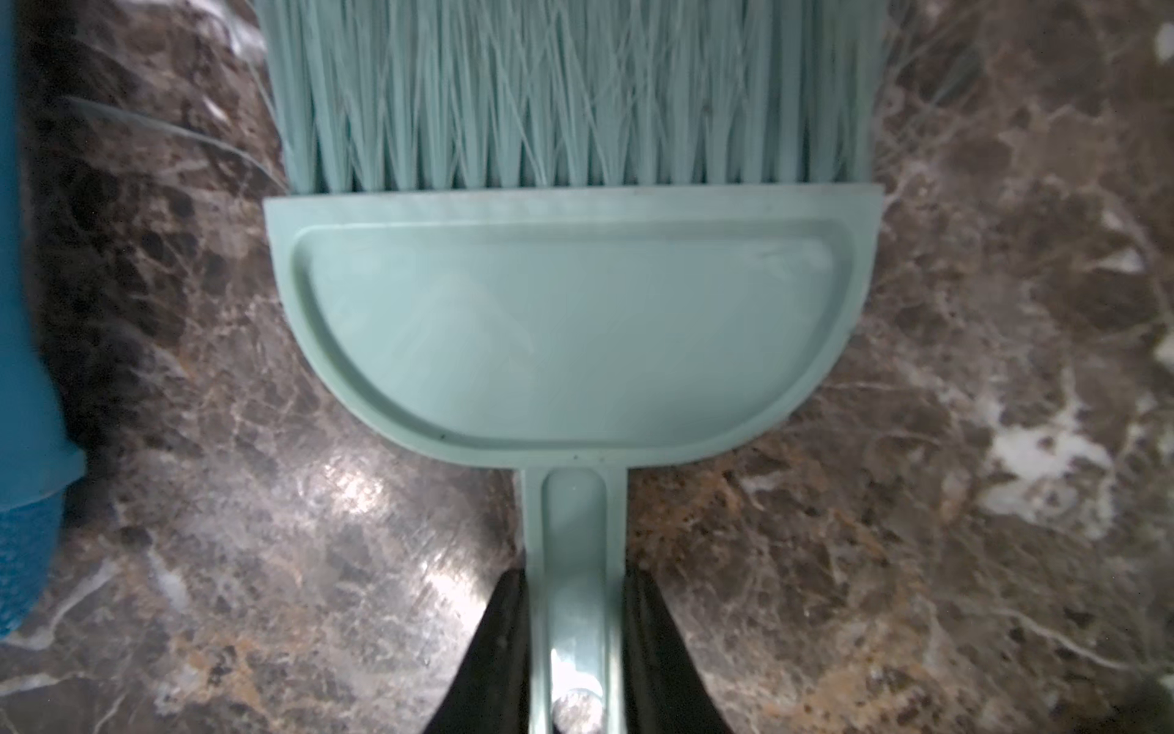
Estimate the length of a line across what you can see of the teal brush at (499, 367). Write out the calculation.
True size ≈ 11.0 cm
Edges: (313, 367), (830, 367)
Apparent size = 830 - 313 = 517 px
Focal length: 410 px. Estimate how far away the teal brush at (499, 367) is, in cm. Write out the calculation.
Depth = focal length · true size / apparent size = 410 · 11.0 / 517 = 8.7 cm
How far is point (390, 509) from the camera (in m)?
0.097
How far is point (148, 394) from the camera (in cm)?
9.6
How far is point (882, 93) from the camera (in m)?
0.087
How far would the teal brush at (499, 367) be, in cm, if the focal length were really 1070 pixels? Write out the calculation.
Depth = focal length · true size / apparent size = 1070 · 11.0 / 517 = 22.8 cm
